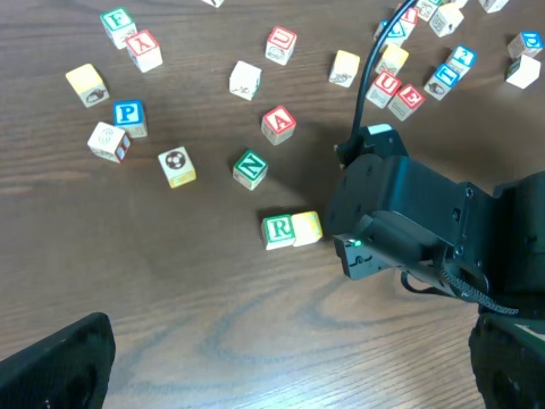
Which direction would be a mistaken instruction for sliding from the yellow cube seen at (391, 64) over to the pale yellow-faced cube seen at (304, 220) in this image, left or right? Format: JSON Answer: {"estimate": "right"}
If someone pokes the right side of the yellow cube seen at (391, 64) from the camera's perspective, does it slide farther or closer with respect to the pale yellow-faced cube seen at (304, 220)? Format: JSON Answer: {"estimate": "closer"}
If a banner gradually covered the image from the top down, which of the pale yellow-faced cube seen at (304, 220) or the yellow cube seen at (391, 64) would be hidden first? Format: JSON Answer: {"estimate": "the yellow cube"}
